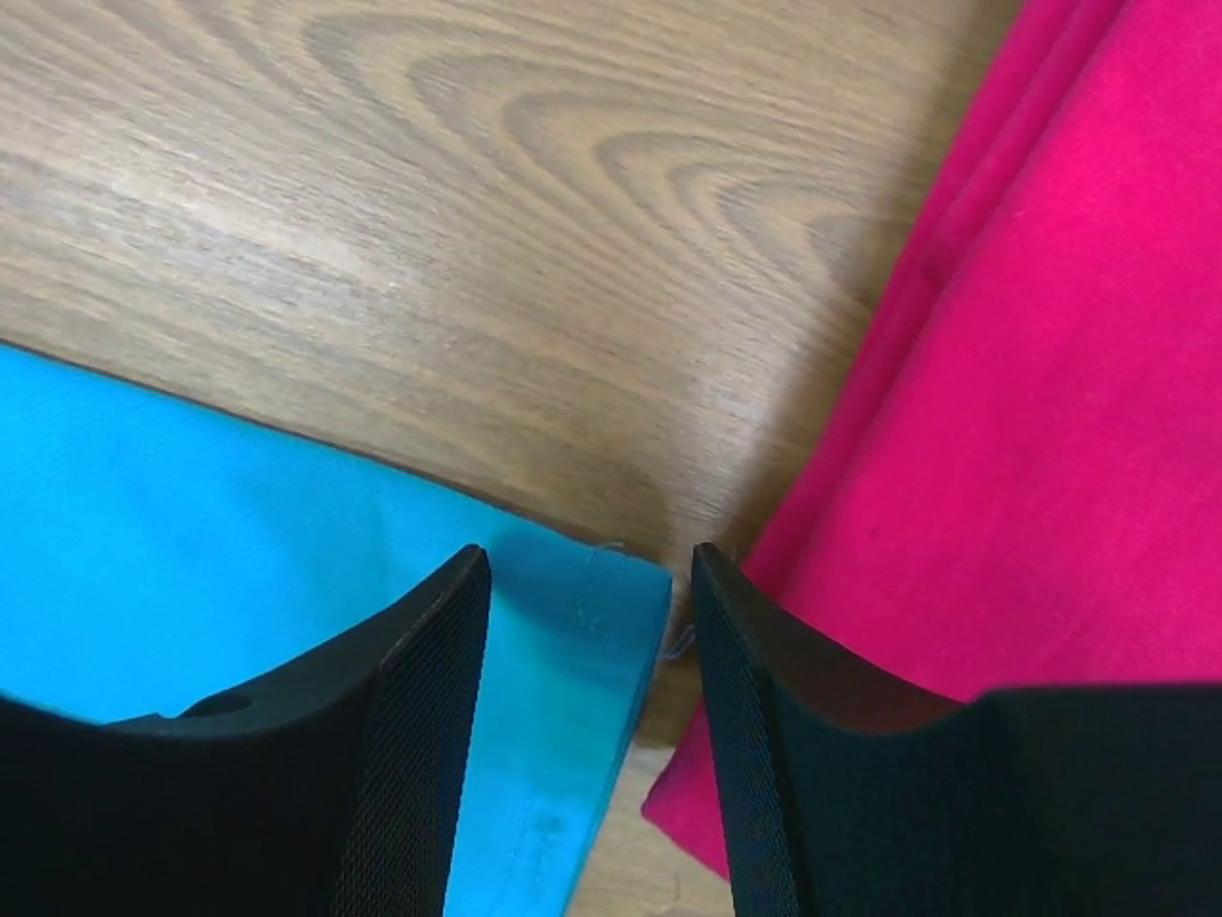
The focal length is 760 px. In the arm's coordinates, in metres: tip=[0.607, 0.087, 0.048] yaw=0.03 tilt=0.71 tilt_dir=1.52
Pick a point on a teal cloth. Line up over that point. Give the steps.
Teal cloth: at (222, 543)
Where the gripper would land: (585, 538)
Gap right in the picture ≈ -0.080 m
Gap up in the picture ≈ 0.001 m
Picture right, in the arm's axes = (cos(yaw), sin(yaw)) = (cos(0.03), sin(0.03)) = (1.000, 0.030)
Picture up, in the arm's axes = (-sin(yaw), cos(yaw)) = (-0.030, 1.000)
Move = gap right × picture right + gap up × picture up = -0.080 × (1.000, 0.030) + 0.001 × (-0.030, 1.000) = (-0.080, -0.001) m
Target = tip + move = (0.607, 0.087) + (-0.080, -0.001) = (0.527, 0.086) m
Distance to move = √((-0.080)² + (-0.001)²) = 0.080 m
Already lined up (within 0.02 m)? 0.080 ≥ 0.02, so no
